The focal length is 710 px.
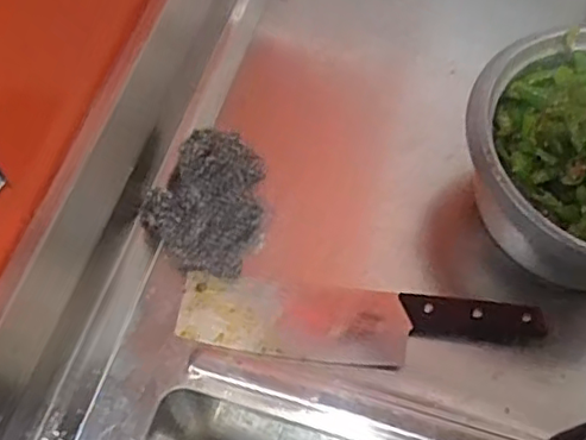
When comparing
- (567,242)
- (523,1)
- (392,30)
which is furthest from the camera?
(392,30)

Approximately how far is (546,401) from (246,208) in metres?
0.299

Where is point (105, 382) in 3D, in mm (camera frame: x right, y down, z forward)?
(-156, 135, 595)

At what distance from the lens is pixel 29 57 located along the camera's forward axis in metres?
1.290

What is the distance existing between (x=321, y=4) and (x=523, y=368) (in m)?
0.598

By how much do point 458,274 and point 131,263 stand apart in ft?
0.989

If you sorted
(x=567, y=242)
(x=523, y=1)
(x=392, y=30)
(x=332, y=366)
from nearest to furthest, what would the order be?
(x=567, y=242) → (x=332, y=366) → (x=523, y=1) → (x=392, y=30)

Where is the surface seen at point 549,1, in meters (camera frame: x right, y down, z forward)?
(0.323, -0.275, 0.900)

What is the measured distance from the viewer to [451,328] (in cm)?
60.6

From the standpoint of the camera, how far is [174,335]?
2.014ft

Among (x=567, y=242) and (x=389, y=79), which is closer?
(x=567, y=242)

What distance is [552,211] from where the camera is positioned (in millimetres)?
563

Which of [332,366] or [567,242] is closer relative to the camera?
[567,242]

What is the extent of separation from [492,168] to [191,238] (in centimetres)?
26.3

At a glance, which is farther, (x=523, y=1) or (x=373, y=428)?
(x=523, y=1)

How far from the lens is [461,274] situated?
670 millimetres

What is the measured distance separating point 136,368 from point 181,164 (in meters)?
0.183

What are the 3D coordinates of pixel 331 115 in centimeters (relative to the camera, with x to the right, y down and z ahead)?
(6.2, -16.9, 116.2)

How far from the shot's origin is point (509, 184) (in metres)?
0.549

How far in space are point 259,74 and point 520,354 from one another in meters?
0.666

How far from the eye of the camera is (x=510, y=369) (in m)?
0.594

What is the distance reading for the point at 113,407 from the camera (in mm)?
586

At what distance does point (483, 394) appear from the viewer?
23.17 inches
